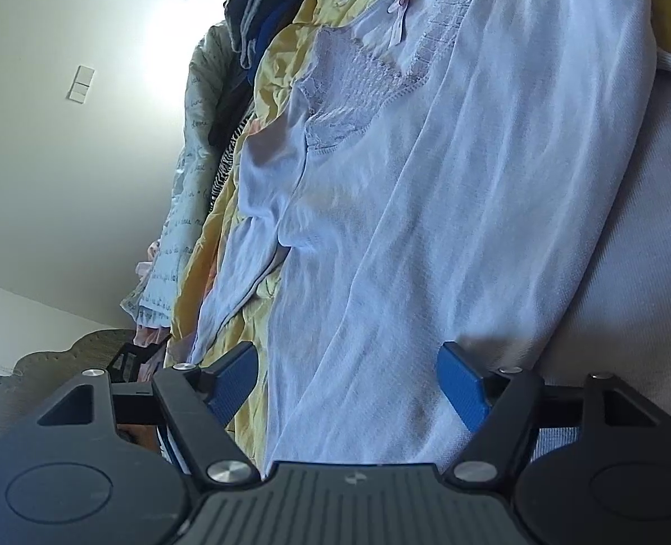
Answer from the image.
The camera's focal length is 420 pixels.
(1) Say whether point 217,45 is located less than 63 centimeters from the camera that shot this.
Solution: Nope
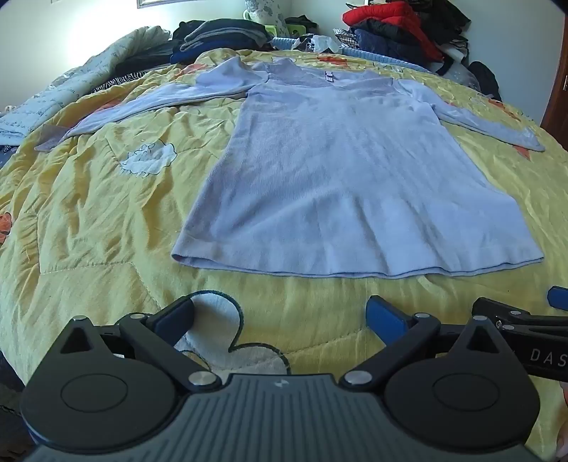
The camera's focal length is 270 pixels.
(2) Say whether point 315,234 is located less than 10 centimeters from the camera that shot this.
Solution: Nope
